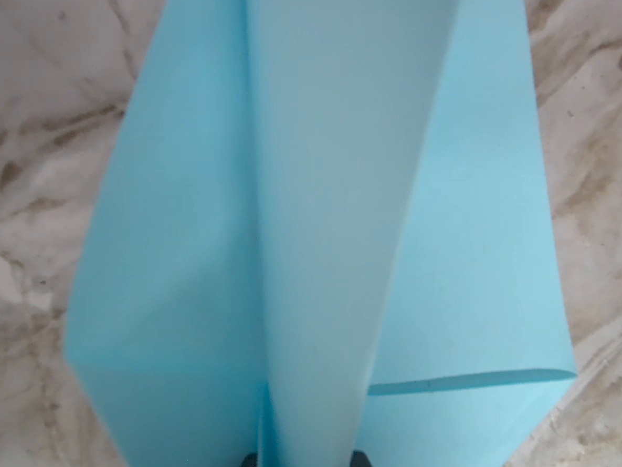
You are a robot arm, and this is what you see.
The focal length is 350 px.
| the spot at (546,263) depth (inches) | 4.0 |
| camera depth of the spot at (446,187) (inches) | 4.0 |
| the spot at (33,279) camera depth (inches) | 3.9 |
